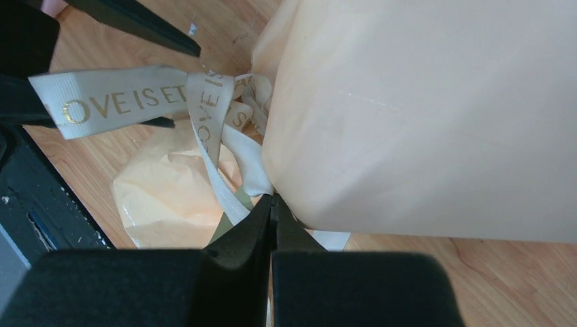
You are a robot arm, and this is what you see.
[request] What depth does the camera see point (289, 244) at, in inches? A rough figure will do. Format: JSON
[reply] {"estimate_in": 3}
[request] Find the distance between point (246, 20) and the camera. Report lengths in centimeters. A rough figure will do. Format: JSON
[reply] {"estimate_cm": 23}
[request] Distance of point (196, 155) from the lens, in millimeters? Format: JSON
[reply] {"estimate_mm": 192}
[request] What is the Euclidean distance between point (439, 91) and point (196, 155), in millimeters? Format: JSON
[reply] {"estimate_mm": 149}
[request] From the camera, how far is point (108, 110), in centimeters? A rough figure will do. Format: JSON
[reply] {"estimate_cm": 13}
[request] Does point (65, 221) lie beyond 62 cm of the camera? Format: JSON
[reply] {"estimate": false}
